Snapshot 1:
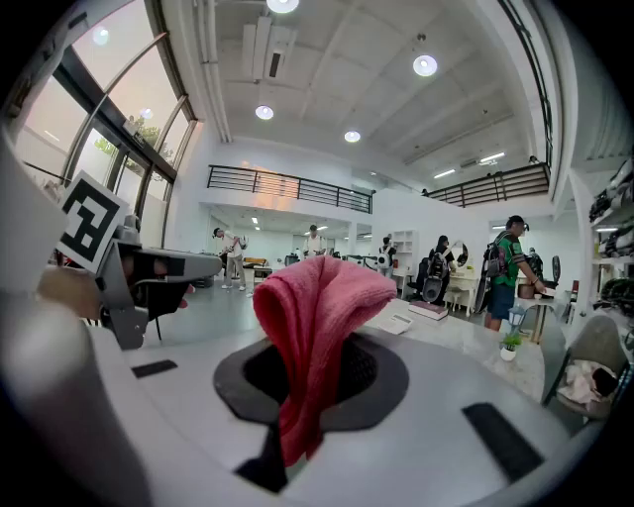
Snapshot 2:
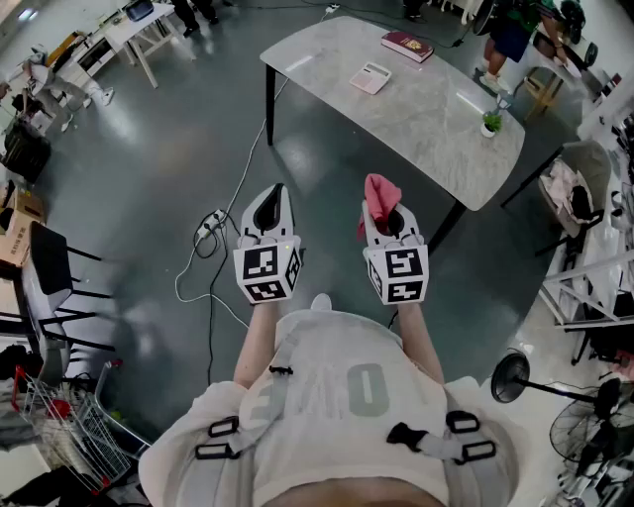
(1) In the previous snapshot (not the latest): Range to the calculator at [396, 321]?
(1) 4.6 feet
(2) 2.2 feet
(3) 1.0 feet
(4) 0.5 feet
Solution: 2
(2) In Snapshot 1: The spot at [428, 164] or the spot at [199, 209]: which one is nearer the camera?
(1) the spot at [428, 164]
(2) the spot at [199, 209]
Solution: 2
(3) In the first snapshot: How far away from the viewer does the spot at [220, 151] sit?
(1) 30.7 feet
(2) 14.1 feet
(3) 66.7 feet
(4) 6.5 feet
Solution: 2
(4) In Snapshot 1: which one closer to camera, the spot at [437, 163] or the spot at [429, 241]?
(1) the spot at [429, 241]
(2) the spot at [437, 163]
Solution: 1
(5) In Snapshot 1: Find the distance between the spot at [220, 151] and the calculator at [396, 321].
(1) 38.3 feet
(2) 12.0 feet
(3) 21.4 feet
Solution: 3
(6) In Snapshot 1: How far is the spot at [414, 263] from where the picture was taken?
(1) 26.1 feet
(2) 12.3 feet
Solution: 2
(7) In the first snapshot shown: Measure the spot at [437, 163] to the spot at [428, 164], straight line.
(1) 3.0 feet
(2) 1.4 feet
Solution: 2
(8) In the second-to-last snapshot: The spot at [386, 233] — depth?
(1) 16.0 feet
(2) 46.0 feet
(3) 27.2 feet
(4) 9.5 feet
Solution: 1
